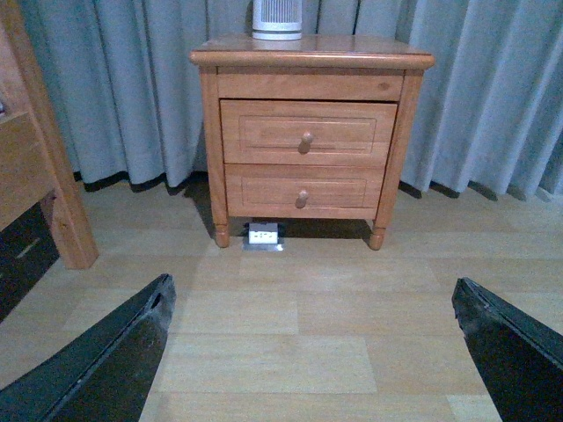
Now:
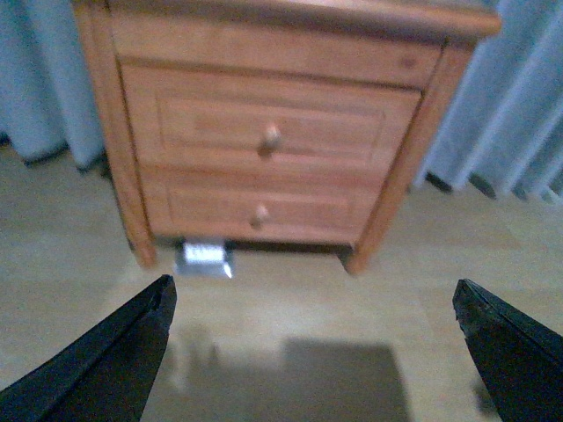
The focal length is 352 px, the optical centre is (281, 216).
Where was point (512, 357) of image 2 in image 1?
on the gripper
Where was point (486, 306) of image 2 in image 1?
on the gripper
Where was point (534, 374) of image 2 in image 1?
on the gripper
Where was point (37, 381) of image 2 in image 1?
on the gripper
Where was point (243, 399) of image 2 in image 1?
out of view
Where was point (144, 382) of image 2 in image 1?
on the gripper
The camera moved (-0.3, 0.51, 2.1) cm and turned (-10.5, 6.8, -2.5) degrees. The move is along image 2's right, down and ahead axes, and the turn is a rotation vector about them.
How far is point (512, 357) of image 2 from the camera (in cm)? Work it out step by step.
Same point in image 1: it moves with the camera, so can't triangulate
Depth ≈ 7.9 cm
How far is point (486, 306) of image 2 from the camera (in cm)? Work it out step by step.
Same point in image 1: it moves with the camera, so can't triangulate
Depth ≈ 8.7 cm
